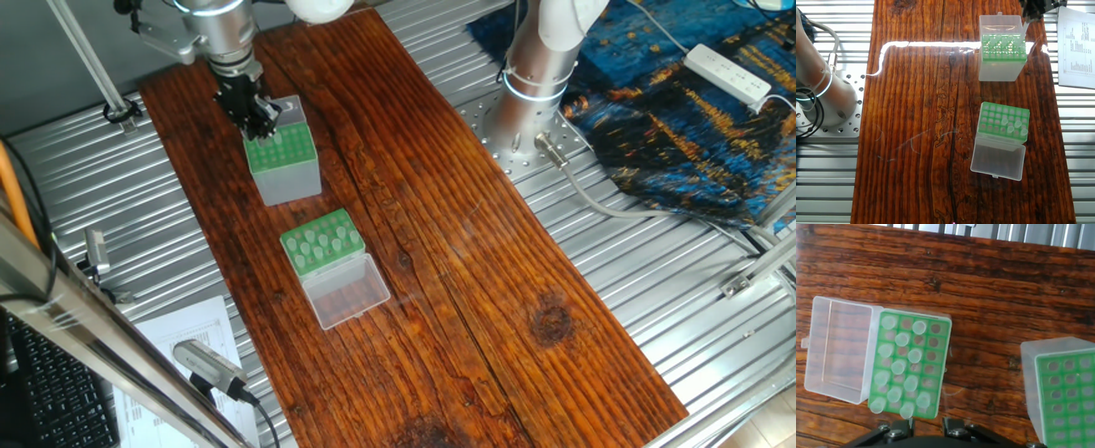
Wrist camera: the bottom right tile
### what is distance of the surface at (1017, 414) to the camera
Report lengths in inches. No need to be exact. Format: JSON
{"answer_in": 21}

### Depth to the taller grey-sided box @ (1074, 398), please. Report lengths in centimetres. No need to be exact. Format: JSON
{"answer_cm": 39}

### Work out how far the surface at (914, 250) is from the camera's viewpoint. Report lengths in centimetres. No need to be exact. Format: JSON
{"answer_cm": 51}

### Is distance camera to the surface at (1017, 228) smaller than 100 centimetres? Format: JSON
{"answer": true}

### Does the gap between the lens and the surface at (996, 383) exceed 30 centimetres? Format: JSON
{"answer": true}

